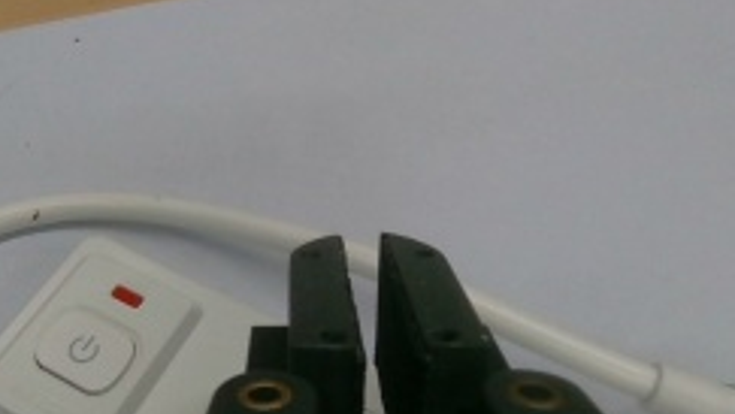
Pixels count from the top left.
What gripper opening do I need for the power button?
17 mm

